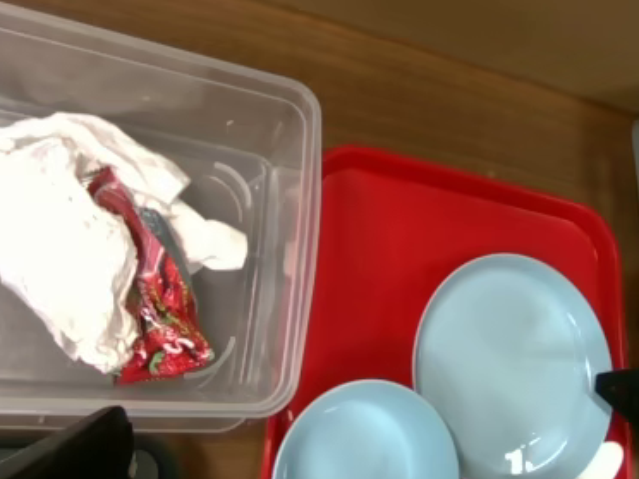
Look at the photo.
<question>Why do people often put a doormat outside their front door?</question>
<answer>To wipe dirt off shoes</answer>
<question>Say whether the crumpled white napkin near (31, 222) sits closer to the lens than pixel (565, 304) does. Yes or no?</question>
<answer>Yes.</answer>
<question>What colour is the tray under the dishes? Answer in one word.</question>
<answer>Red</answer>
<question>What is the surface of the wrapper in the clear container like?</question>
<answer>It is shiny and crinkled, with a colourful printed design.</answer>
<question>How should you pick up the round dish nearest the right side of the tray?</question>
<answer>Grip it firmly by the rim and keep it level, since its glossy surface could be slippery.</answer>
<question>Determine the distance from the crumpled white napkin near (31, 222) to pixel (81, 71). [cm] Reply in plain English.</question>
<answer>Roughly 8.7 cm.</answer>
